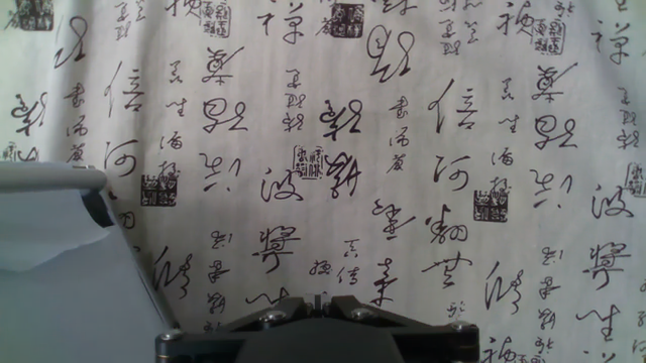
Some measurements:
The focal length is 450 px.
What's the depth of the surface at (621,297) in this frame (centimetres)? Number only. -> 42.4
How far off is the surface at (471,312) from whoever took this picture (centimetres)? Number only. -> 42.4
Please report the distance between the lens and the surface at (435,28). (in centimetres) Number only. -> 42.4
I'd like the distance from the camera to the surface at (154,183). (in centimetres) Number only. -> 42.2
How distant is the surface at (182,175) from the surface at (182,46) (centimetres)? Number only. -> 11.9
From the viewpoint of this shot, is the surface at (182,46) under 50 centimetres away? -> yes
